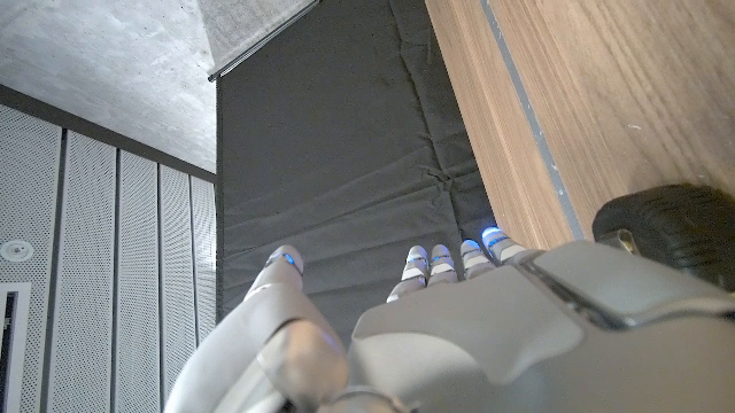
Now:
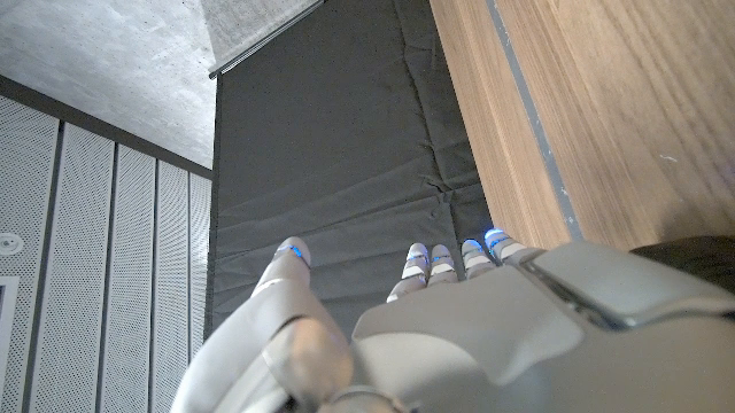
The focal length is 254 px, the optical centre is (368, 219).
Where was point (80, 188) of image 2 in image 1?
[85, 194]
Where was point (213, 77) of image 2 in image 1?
[212, 79]
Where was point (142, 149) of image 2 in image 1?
[144, 154]
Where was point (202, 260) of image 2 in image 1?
[208, 259]
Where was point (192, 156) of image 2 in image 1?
[192, 159]
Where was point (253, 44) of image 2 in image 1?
[251, 45]
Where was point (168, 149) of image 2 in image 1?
[168, 153]
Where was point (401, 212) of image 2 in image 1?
[403, 203]
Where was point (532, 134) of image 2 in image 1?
[524, 118]
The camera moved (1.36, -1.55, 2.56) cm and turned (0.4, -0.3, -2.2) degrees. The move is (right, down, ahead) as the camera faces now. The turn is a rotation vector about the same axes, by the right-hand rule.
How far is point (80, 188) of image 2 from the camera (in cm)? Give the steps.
Match in image 1: (85, 194)
Lens distortion: small
Corrected for the turn = (85, 194) rotated by (-0.4, 0.3, 2.2) degrees = (89, 185)
Parallax in x = 89 - 80 = 9 px, too small to triangulate
Depth by eye ≈ 113.3 cm
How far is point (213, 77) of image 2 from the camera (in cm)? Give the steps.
Match in image 1: (212, 79)
Lens distortion: small, but non-square pixels can throw off triangulation
Depth by eye ≈ 109.8 cm
